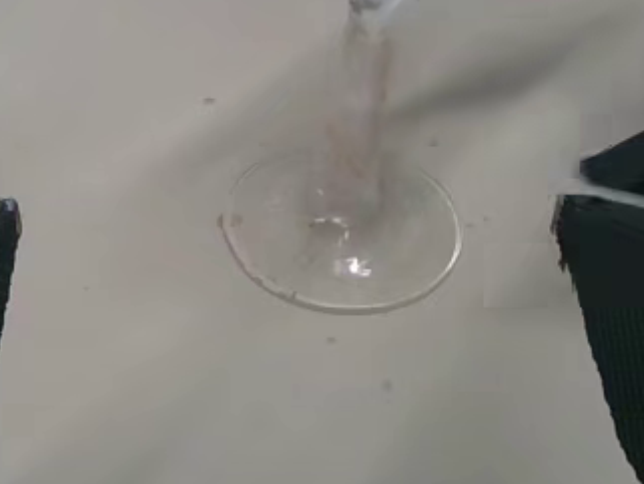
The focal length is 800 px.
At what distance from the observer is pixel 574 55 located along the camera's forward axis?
11.34 inches

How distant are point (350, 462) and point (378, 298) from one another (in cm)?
4.7

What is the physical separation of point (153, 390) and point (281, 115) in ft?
0.354

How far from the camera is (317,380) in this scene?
19.3 cm

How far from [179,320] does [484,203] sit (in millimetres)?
95

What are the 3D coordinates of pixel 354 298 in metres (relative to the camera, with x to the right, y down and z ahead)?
(0.008, 0.014, 0.210)

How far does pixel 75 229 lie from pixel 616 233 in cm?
15.9

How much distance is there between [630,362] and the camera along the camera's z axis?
0.094 meters

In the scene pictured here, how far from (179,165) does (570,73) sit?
0.460 feet

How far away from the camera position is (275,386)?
191 millimetres

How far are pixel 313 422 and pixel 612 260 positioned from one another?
0.335 ft

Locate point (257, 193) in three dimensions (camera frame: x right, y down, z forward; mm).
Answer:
(-19, -14, 233)

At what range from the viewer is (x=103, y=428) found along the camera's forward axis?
0.178 m

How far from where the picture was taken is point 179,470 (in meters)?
0.173

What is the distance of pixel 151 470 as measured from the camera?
17.2 centimetres

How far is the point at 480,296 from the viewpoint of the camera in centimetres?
21.4

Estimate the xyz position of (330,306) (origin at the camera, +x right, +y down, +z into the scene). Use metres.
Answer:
(0.001, 0.016, 0.208)

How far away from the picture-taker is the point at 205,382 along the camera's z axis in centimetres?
18.9
